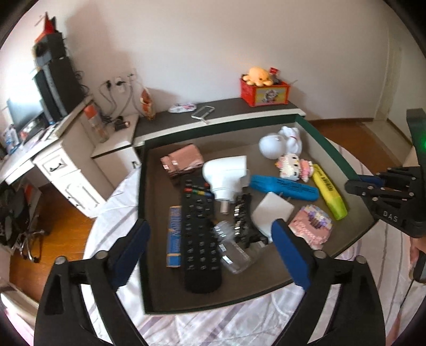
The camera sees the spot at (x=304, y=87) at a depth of 47 in.
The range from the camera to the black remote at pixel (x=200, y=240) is 6 in.
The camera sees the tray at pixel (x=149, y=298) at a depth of 4 in.
